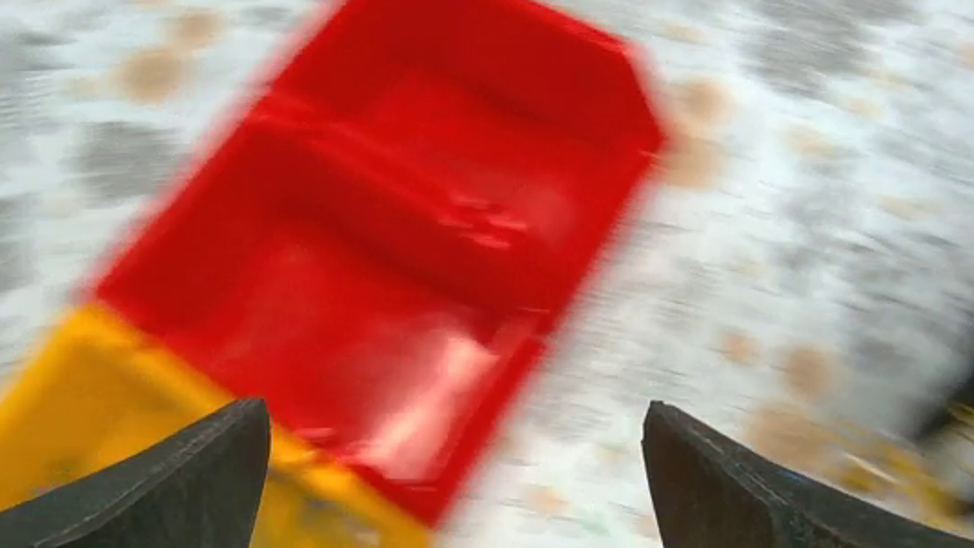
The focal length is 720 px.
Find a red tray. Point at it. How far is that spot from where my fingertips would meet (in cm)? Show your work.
Where the fingertips would meet: at (456, 419), depth ~ 14.9 cm
Red tray: at (370, 263), depth ~ 38.7 cm
Forward = object depth - fingertip depth = 38.7 - 14.9 = 23.8 cm
Right of the fingertips ~ -4.8 cm
Down from the fingertips ~ -5.6 cm
Straight-line distance = sqrt(forward**2 + right**2 + down**2) = sqrt(23.8**2 + (-4.8)**2 + (-5.6)**2) = 24.9 cm
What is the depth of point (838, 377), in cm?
37.7
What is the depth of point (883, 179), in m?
0.41
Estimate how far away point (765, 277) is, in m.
0.39
